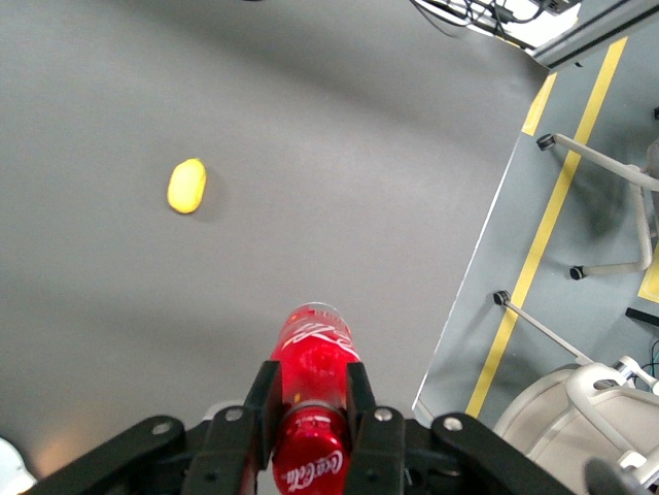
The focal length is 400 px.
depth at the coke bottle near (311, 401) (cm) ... 13.9
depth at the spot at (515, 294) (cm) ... 151.0
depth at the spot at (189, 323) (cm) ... 67.6
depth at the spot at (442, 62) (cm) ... 68.0
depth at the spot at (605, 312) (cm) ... 156.4
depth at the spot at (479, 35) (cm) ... 68.2
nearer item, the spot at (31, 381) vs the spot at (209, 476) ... spot at (209, 476)
